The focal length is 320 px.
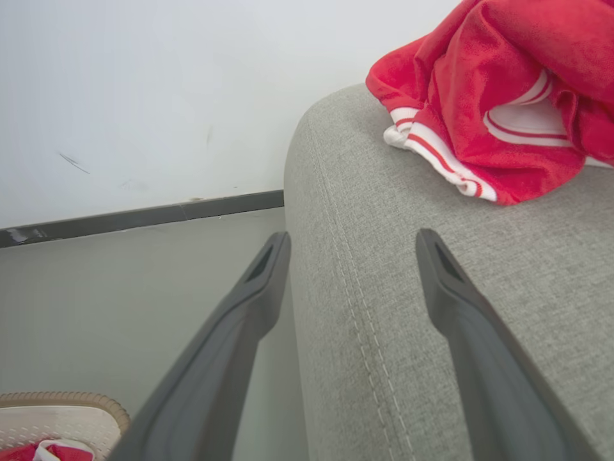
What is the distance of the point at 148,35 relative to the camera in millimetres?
531

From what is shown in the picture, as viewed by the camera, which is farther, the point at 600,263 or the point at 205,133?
the point at 205,133

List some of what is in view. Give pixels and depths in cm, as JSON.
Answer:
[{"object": "dark baseboard", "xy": [118, 221], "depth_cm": 74.6}, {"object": "seat", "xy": [566, 307], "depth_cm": 11.4}]

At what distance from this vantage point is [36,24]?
510 mm

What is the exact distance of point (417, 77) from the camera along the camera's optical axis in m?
0.203

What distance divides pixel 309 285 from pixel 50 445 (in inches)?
15.21

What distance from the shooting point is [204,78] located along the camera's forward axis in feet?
1.900

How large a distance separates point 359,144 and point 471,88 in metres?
0.107

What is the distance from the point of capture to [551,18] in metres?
0.116

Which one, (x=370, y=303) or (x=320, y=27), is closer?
(x=370, y=303)

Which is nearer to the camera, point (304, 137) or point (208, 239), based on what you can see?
point (304, 137)

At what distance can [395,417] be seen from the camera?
11.9 cm

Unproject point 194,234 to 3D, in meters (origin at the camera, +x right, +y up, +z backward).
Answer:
(-0.248, -0.009, -0.733)

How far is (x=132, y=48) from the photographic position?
0.542m

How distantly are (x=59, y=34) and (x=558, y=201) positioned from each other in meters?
0.690

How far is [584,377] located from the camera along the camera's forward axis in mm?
96

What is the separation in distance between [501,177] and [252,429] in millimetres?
428

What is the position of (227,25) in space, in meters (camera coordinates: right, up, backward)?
(-0.124, 0.323, -0.531)
